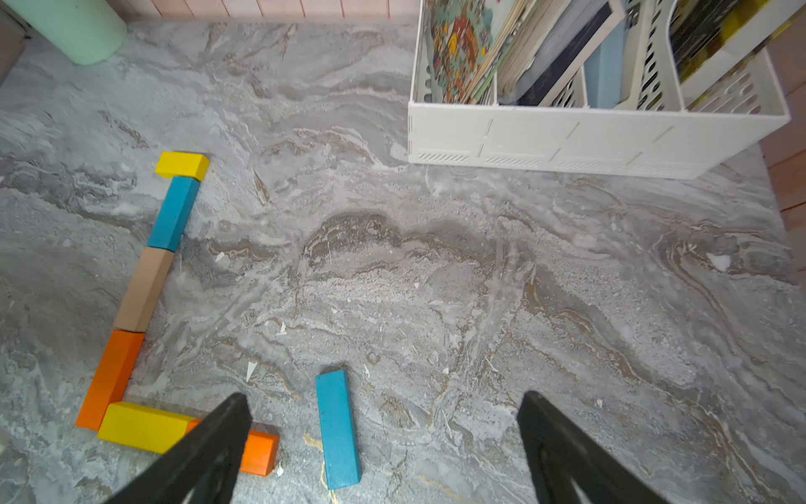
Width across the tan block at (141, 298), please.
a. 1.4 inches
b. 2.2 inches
a
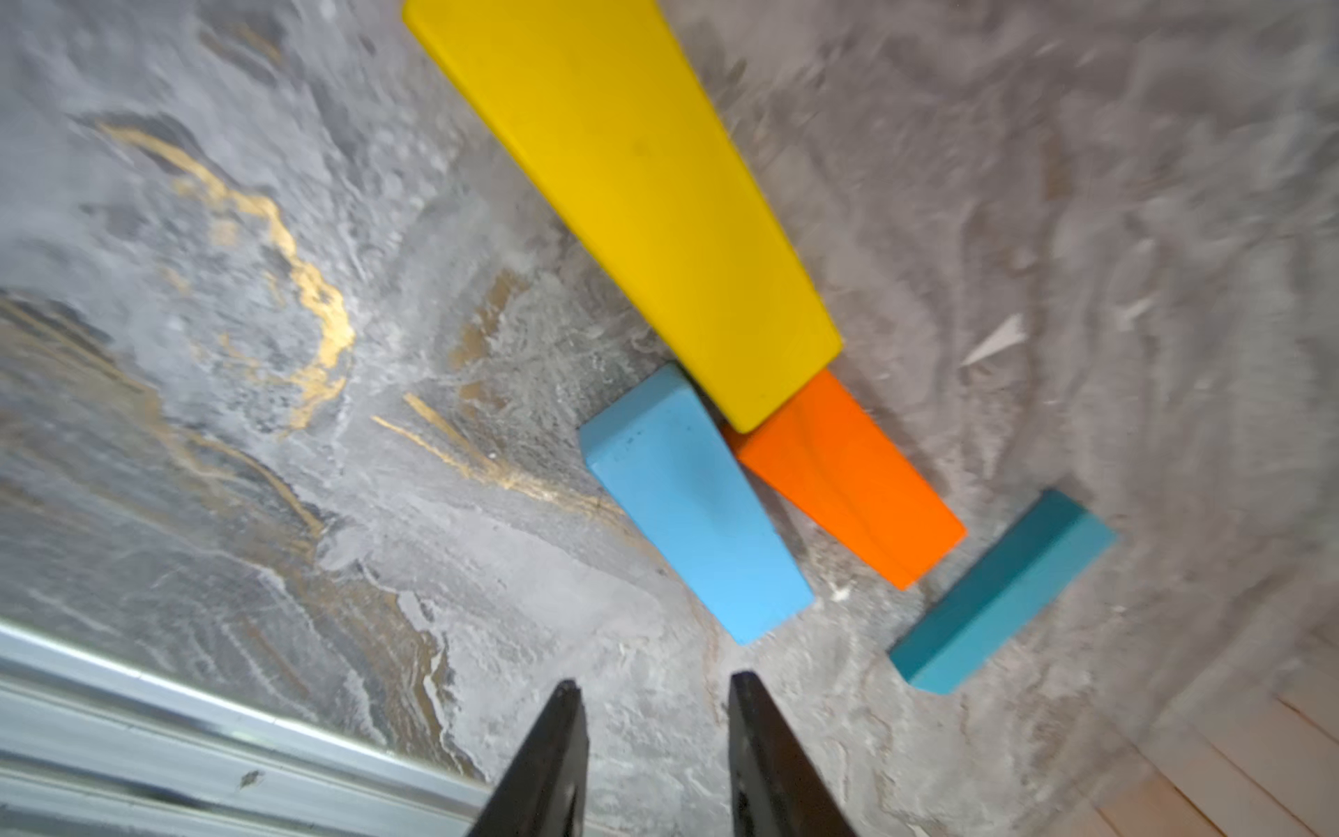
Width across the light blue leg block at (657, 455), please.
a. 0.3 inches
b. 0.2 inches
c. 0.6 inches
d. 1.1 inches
d
